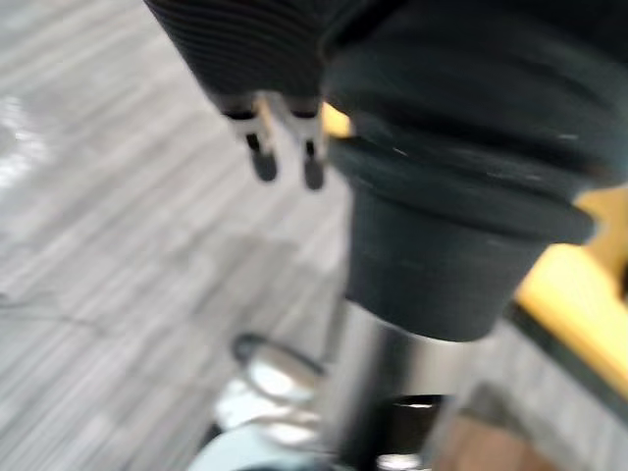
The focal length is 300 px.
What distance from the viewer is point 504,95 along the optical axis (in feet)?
0.24

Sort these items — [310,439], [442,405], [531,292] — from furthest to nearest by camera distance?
1. [531,292]
2. [310,439]
3. [442,405]

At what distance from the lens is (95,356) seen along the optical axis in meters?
0.47

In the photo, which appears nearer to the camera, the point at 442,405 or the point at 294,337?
the point at 442,405

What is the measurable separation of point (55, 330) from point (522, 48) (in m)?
0.64

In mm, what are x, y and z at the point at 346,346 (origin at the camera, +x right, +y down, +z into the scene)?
(10, 44, 129)

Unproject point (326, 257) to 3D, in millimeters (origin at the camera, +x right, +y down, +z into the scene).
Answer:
(7, 27, 632)

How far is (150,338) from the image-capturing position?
50.2cm

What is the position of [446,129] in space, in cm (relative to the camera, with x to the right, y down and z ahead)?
(3.5, -3.2, 8.4)

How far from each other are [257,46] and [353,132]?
0.04 m

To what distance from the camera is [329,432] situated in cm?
14.9

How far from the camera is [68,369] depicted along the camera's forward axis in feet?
1.51

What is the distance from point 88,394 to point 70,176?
0.37 m

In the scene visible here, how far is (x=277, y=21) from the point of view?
0.205 ft

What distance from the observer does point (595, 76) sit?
72mm

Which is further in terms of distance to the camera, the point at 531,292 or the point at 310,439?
the point at 531,292

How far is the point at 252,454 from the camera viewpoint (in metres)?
0.19

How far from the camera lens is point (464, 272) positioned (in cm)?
10.2

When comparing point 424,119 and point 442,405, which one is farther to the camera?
point 442,405

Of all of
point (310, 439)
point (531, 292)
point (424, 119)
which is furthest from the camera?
point (531, 292)

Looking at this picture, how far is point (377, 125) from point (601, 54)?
0.181ft

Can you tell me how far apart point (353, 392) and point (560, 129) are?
0.391ft

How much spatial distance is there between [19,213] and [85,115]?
21.3 centimetres
